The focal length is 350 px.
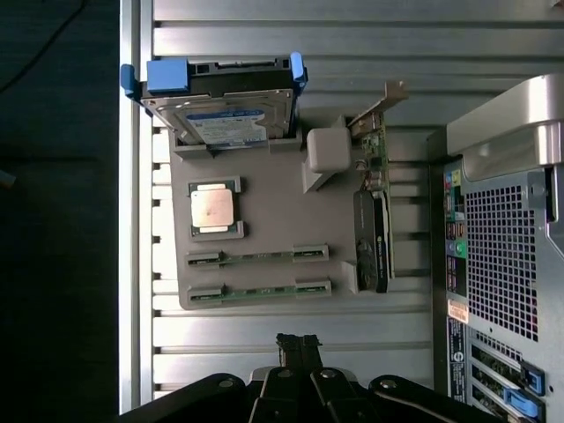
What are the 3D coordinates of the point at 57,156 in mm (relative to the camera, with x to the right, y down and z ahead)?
(-801, -212, 1232)

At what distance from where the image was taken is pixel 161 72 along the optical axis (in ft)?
0.726

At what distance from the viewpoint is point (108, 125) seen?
4.053ft

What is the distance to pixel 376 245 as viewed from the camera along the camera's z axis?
11.80 inches

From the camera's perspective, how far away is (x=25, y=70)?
4.111 ft

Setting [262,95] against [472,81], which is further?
[472,81]

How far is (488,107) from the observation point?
10.30 inches

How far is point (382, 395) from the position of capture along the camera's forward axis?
3.73 inches

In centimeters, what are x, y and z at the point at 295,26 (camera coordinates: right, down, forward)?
(1.6, -21.2, 38.8)

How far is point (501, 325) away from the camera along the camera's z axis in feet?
0.906

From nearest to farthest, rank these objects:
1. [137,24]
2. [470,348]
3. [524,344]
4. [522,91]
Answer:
1. [522,91]
2. [524,344]
3. [470,348]
4. [137,24]

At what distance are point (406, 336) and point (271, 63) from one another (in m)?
0.308

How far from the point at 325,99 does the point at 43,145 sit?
1.246 meters

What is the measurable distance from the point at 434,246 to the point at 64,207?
126.6cm

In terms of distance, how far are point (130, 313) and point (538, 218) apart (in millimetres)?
379

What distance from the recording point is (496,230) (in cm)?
28.0

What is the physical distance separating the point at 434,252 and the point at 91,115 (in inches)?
50.42

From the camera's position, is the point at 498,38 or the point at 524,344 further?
the point at 498,38

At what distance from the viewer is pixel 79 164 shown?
1.229 m

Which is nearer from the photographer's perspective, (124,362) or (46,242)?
(124,362)

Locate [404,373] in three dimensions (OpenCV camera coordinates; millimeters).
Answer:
(133, 170, 372)

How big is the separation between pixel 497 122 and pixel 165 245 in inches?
12.89

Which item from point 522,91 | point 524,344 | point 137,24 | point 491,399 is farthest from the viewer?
point 137,24
